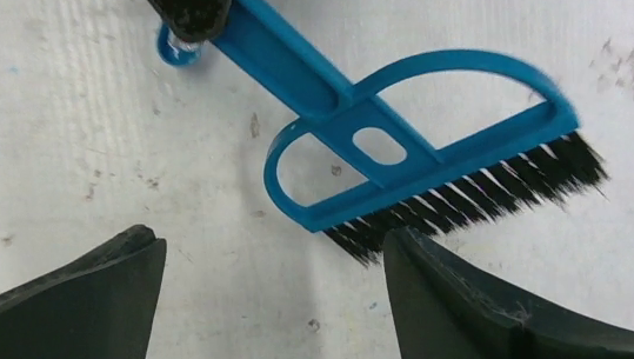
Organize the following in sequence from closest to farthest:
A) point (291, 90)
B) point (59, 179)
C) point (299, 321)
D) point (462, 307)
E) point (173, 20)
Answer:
point (462, 307) → point (173, 20) → point (291, 90) → point (59, 179) → point (299, 321)

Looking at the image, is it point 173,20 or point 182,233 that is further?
point 182,233

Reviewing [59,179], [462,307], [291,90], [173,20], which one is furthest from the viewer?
[59,179]

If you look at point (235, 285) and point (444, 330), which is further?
point (235, 285)

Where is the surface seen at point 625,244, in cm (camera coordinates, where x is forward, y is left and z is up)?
(28.3, -16.4, -3.5)

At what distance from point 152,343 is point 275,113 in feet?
0.413

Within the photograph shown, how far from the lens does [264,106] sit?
0.240 m

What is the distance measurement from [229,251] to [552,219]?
16.7 cm

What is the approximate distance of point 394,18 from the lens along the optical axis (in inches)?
9.72

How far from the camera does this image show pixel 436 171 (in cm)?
17.3

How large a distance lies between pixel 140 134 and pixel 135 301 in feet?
0.414

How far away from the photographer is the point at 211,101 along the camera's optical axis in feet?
0.773

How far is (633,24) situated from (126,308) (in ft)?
0.915

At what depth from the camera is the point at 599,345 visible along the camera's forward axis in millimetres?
67

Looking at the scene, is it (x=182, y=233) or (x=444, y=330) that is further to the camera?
(x=182, y=233)

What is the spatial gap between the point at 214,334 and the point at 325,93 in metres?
0.148

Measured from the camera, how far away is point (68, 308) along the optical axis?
8.6 cm

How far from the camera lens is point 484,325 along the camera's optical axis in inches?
3.35

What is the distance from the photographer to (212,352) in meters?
0.249

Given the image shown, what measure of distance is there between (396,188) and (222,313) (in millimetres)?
118

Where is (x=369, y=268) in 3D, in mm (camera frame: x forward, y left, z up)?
(259, -26, -45)

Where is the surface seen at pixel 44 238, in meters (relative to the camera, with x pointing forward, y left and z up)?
(0.228, 0.127, -0.027)

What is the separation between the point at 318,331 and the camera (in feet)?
0.844
